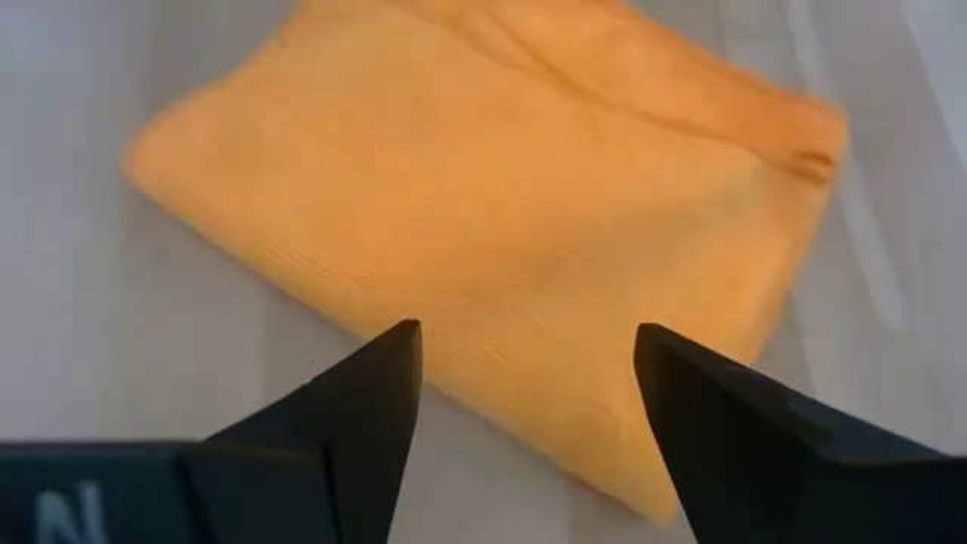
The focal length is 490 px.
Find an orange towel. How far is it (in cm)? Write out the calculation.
Location: (491, 166)
Edge pixels: (257, 53), (769, 329)
Apparent span = √((769 - 257)² + (329 - 53)²) = 582 px
Physical span ≈ 22.0 cm
Distance = focal length · physical span / apparent span = 490 · 22.0 / 582 = 18.5 cm
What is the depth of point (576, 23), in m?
0.209
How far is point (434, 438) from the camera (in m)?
0.157
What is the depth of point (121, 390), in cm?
15.2
